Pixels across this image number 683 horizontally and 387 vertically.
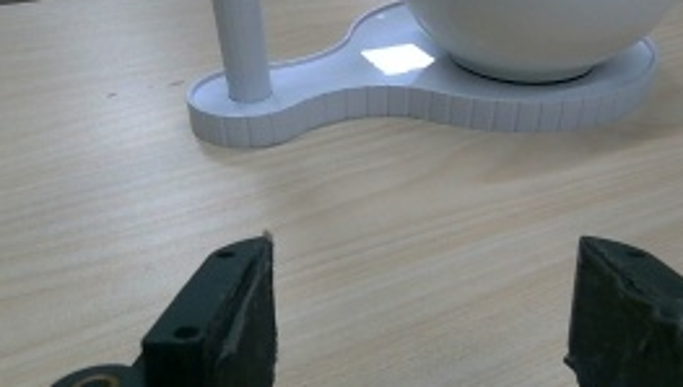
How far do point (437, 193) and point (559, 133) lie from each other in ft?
0.257

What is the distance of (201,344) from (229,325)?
1.1 cm

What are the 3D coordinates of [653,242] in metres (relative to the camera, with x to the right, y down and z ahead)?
(0.109, 0.017, 0.189)

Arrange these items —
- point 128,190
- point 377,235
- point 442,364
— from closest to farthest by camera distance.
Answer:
point 442,364, point 377,235, point 128,190

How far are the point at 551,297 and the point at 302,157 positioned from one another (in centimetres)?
12.1

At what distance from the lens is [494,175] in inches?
8.99

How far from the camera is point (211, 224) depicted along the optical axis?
0.207 m

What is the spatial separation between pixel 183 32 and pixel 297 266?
0.249 m

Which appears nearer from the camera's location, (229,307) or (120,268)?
(229,307)

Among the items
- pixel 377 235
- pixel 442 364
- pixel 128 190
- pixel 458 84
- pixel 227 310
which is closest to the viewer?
pixel 227 310

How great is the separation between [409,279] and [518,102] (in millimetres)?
116

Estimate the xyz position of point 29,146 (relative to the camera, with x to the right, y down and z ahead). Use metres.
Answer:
(-0.136, -0.020, 0.257)

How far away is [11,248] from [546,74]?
227mm

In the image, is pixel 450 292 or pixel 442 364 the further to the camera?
pixel 450 292

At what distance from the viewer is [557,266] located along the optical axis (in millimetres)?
181

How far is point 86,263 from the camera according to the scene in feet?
0.625

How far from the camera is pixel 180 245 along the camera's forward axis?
0.197 metres

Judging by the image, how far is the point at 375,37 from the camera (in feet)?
1.053

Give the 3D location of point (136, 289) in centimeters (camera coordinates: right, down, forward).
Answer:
(-6.4, 3.0, 17.9)

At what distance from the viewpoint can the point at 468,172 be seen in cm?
23.0

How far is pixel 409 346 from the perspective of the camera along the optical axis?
0.156m

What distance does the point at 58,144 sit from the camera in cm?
26.0

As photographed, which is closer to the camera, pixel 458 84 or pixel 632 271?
pixel 632 271
